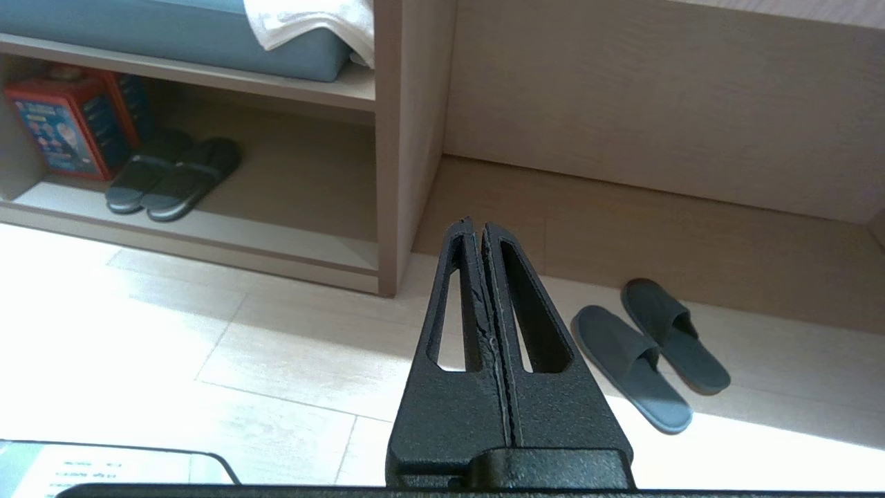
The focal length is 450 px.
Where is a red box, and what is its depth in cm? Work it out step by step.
Position in the image: (66, 108)
Edges: (36, 145), (110, 101)
Apparent size = sqrt((110 - 36)^2 + (145 - 101)^2) = 86 px
Physical size ≈ 17.1 cm
Distance from the camera = focal length * physical size / apparent size = 450 * 17.1 / 86 = 89.5 cm
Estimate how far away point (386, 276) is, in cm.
87.5
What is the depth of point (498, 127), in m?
1.188
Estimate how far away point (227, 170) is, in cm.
102.6
